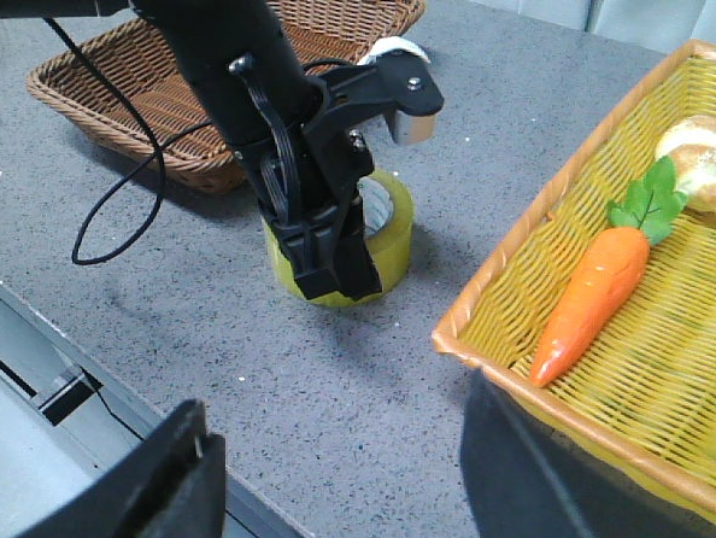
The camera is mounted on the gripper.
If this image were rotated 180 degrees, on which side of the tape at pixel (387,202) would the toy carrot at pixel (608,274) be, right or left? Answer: Left.
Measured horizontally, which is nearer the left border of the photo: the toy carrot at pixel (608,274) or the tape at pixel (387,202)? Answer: The tape.
